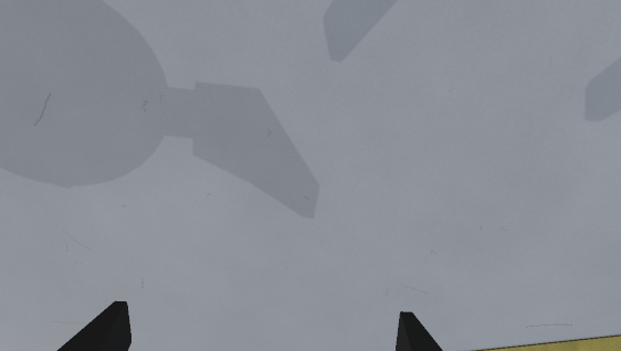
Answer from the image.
distance from camera to the point at (207,14)	13.7 centimetres
the point at (464,65) depth value	13.6 centimetres
the point at (583,251) z distance from camera	16.2 centimetres
the point at (545,127) depth from viewpoint	14.3 centimetres
depth to the point at (245,317)	19.6 centimetres
the point at (260,302) depth from viewpoint	19.1 centimetres
sensor-to-point at (356,217) distance	16.6 centimetres
